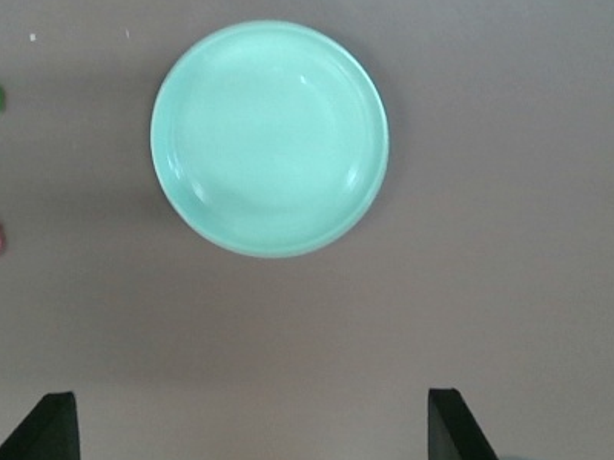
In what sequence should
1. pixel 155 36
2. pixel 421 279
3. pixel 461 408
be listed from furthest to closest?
pixel 421 279 → pixel 155 36 → pixel 461 408

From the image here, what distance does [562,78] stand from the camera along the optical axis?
496 millimetres

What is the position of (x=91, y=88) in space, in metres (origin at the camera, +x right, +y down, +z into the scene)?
(-0.187, -0.123, 0.500)

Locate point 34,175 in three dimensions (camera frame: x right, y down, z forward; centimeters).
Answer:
(-24.6, -4.9, 52.6)

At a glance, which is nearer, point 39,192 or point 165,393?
point 39,192

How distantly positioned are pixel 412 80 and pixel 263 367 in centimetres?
30.7

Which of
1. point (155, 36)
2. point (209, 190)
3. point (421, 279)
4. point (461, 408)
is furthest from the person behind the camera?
point (421, 279)

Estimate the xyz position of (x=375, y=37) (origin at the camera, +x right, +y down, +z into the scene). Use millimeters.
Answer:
(57, -161, 485)

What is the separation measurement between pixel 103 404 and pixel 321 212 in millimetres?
302

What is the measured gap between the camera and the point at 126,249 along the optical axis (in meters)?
0.550

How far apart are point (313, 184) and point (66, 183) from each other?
22.3 centimetres

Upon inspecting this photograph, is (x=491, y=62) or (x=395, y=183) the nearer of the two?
(x=491, y=62)

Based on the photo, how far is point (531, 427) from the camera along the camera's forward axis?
2.011 feet

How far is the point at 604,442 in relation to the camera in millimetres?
619

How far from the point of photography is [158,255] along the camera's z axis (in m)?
0.552

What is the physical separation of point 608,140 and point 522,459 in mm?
334

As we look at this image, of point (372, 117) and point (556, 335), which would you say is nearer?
point (372, 117)

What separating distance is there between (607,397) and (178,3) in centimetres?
54.8

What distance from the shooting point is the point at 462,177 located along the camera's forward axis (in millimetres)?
526

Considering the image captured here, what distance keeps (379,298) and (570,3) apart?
30.2cm

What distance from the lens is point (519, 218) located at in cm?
53.8

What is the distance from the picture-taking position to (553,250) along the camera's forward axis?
1.801ft

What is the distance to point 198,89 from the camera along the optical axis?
0.493 metres
